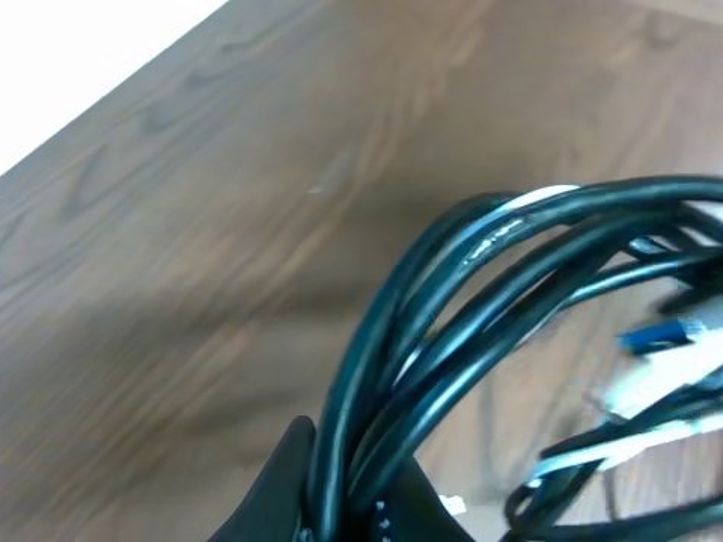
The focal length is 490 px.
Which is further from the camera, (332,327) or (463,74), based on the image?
(463,74)

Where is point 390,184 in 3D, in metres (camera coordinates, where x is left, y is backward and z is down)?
(-0.030, -0.520, -0.092)

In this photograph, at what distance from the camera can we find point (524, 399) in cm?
40.2

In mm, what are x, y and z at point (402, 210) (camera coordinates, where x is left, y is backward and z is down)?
(-42, -502, -62)

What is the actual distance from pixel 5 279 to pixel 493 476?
463mm

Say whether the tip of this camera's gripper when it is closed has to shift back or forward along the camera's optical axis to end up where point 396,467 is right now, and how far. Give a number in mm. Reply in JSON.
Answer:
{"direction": "back", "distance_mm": 23}

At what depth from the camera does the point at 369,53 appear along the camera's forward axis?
640 millimetres

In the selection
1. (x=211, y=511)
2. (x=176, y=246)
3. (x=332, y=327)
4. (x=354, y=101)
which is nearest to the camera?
(x=211, y=511)

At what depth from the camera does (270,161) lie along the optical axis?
532 millimetres

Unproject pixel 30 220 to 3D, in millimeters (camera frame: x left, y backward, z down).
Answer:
(335, -480, -51)

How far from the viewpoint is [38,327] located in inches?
16.50

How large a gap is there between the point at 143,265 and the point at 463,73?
44.9 centimetres

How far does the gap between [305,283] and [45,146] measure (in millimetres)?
350

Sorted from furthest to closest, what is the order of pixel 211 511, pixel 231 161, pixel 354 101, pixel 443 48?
1. pixel 443 48
2. pixel 354 101
3. pixel 231 161
4. pixel 211 511

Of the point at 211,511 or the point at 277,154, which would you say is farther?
the point at 277,154

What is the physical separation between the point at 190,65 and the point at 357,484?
65.8cm

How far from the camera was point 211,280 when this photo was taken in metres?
0.450

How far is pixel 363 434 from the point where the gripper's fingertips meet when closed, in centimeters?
1.9

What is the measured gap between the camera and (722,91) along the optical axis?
619mm

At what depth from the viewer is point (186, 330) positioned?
1.389 feet

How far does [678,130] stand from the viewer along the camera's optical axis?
1.898ft

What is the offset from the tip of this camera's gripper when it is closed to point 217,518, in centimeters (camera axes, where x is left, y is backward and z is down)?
(9.9, -25.1, 14.5)

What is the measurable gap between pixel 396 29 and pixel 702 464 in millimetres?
600

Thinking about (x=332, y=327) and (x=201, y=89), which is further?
(x=201, y=89)

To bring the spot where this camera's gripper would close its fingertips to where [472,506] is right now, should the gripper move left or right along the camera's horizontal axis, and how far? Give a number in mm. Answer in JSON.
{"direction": "right", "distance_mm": 85}

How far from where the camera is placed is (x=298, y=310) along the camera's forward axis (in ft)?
1.435

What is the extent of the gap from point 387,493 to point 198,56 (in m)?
0.675
